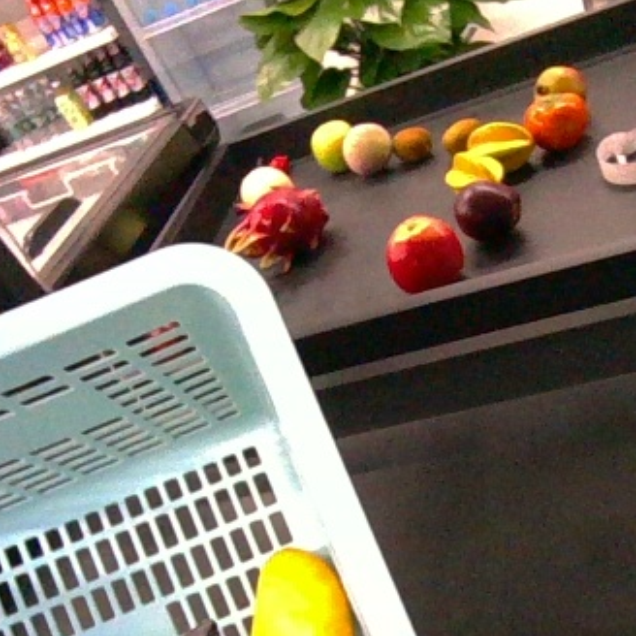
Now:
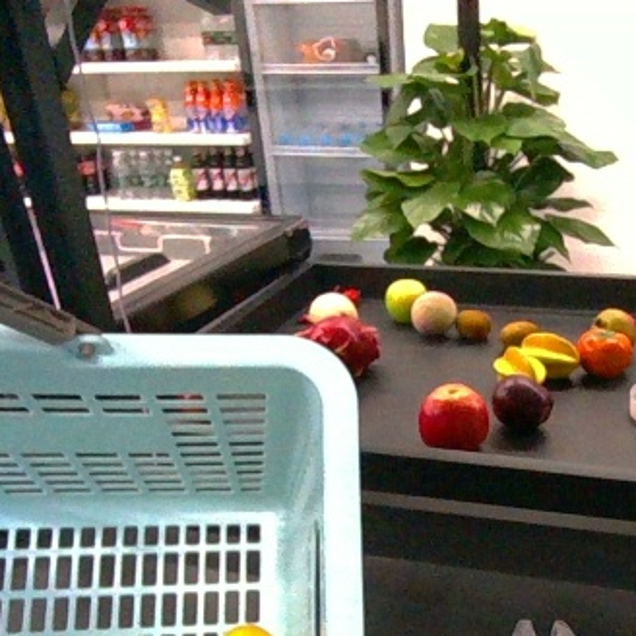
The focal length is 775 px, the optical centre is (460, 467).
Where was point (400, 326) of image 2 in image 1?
[339, 176]
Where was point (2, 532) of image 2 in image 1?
[12, 549]
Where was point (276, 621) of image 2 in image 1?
[310, 534]
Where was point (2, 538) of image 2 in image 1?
[15, 554]
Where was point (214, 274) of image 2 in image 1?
[131, 196]
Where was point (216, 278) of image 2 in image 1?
[135, 199]
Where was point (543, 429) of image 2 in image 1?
[519, 230]
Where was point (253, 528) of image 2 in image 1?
[248, 452]
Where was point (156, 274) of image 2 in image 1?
[73, 220]
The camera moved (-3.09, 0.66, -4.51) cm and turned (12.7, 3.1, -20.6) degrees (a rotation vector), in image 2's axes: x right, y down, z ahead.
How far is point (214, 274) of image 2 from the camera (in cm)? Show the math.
In image 1: (131, 196)
Lens distortion: small
With the camera's turn undone = (131, 196) rotated by (-12.7, -3.1, 20.6) degrees = (187, 272)
Disparity in x = 187 - 214 = -27 px
Pixels from centre = 187 - 460 = -273 px
Depth = (focal length * move right - pixels from centre * move ahead) / disparity = (775 * (-3.09) - (-273) * (-4.51)) / (-27) = (-2394.75 - 1231.23) / (-27) = -3625.98 / (-27) = 134.3 cm
